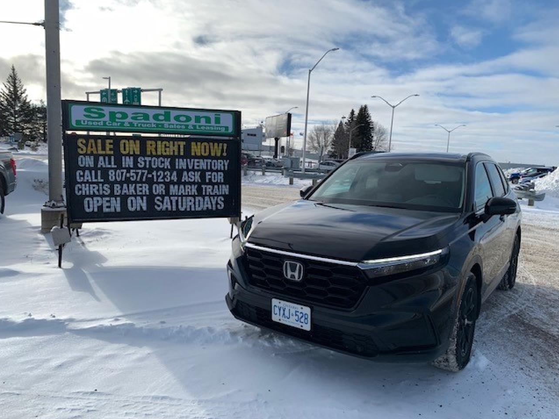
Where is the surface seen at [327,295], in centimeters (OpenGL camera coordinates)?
(34, -60, -294)

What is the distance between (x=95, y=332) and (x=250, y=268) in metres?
1.62

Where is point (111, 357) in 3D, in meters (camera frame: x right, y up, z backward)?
(-1.34, -1.19, -3.36)

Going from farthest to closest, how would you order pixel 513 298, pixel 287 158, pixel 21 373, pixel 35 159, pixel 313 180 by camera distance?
pixel 287 158 → pixel 313 180 → pixel 35 159 → pixel 513 298 → pixel 21 373

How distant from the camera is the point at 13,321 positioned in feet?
12.6

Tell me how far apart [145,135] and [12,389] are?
394 centimetres

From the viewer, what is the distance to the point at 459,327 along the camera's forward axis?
3.19 m

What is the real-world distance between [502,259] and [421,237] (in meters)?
2.38

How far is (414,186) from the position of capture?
4.20m

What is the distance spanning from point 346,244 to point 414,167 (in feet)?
6.15

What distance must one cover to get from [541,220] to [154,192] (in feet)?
42.6

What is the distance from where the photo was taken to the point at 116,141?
595 cm

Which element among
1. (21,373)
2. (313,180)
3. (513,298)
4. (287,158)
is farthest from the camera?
(287,158)

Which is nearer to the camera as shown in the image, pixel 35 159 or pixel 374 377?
pixel 374 377

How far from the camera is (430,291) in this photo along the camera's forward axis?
2.80m

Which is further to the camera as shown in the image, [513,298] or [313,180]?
[313,180]

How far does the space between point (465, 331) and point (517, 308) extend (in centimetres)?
222

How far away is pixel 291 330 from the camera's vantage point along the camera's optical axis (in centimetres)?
311

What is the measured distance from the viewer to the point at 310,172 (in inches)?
1543

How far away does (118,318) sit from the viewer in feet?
13.3

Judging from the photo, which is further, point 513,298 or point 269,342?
point 513,298

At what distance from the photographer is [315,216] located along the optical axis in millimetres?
3641

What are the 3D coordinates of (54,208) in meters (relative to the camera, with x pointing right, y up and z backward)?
(-3.94, 0.02, -7.36)
